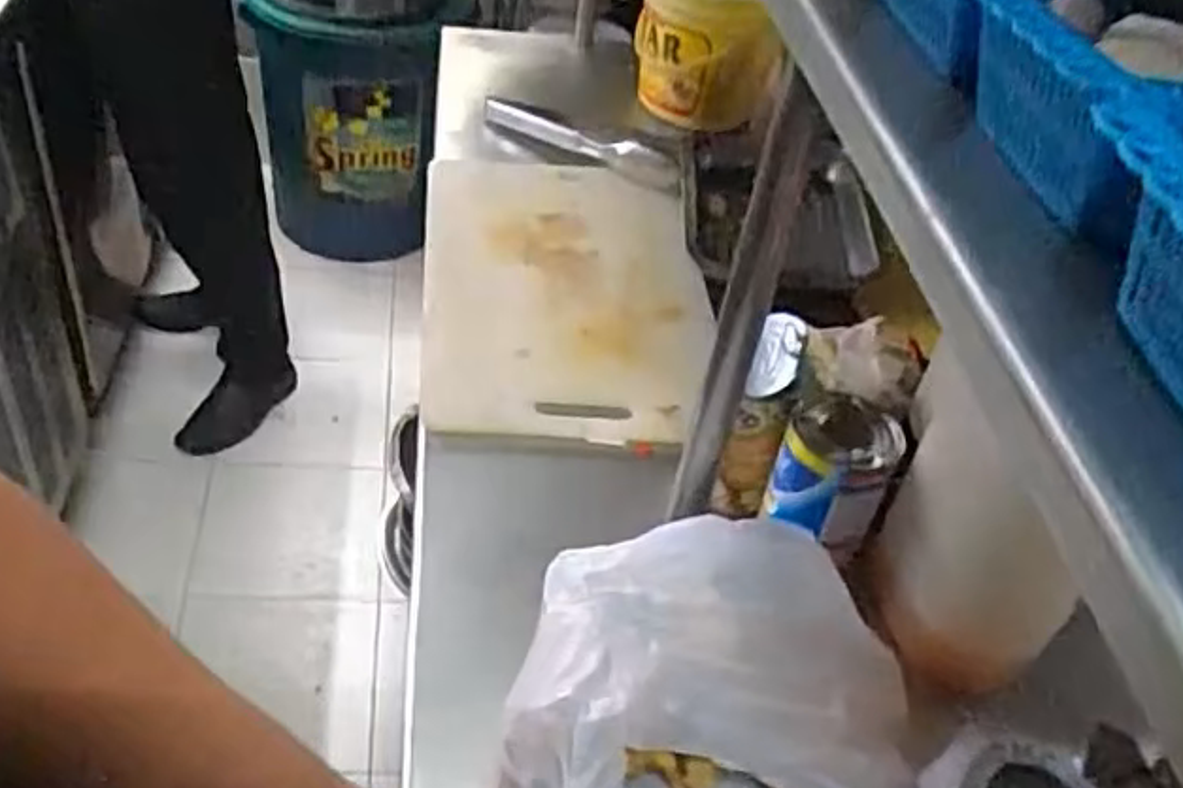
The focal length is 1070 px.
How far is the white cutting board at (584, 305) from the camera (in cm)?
95.4
